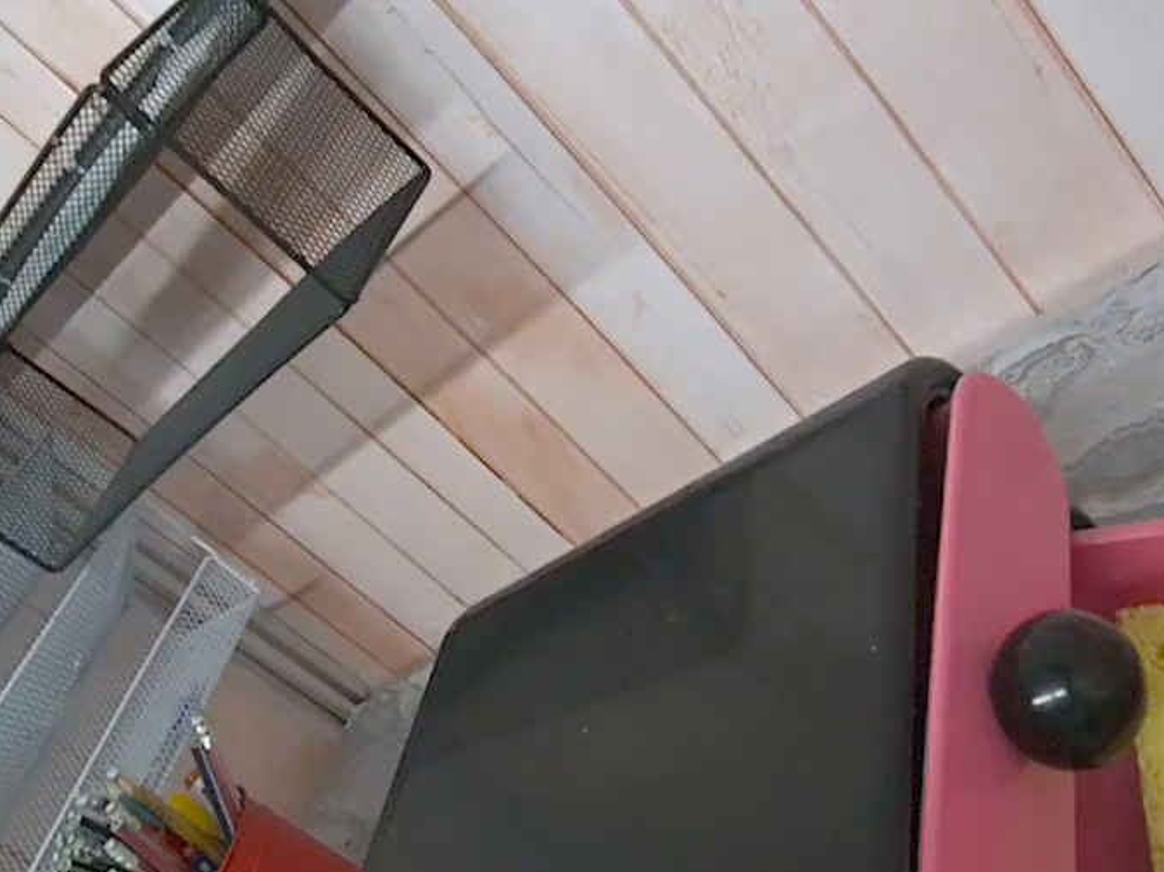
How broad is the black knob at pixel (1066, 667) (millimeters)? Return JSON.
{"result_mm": 31}
